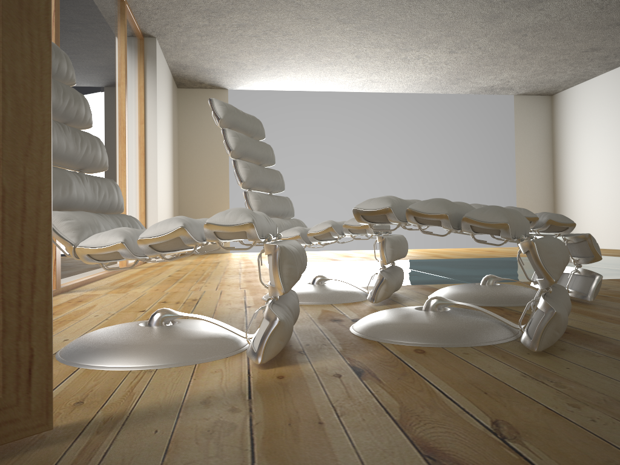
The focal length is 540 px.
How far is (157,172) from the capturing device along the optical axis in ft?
19.1

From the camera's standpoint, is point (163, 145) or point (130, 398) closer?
point (130, 398)

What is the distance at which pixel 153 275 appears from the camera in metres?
4.14

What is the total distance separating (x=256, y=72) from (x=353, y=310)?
18.3ft

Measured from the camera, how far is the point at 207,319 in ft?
5.10

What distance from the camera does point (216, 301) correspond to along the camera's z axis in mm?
2534

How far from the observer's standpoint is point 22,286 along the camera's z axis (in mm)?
844

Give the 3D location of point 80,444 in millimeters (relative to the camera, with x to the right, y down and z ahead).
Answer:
(-364, 362, 853)

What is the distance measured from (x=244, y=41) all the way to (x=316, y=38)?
2.65 ft

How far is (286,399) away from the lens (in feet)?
3.47

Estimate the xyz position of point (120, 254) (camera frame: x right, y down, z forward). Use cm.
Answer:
(-47, 10, 134)

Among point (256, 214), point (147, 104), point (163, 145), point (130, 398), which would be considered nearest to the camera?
point (130, 398)

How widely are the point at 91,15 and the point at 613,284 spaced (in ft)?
12.4

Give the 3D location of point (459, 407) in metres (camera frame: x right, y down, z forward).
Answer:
(0.28, 0.36, 1.00)

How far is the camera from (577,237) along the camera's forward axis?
2.29 m

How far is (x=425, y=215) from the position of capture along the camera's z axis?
1.50m

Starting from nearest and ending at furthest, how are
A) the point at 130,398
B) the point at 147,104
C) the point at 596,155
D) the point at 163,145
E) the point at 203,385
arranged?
1. the point at 130,398
2. the point at 203,385
3. the point at 147,104
4. the point at 163,145
5. the point at 596,155

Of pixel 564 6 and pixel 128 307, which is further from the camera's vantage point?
pixel 564 6

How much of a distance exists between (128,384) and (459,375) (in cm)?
74

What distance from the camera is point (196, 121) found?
7961 millimetres

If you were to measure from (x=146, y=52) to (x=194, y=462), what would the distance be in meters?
5.72

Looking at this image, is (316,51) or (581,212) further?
(581,212)

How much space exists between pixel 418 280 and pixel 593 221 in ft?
18.1
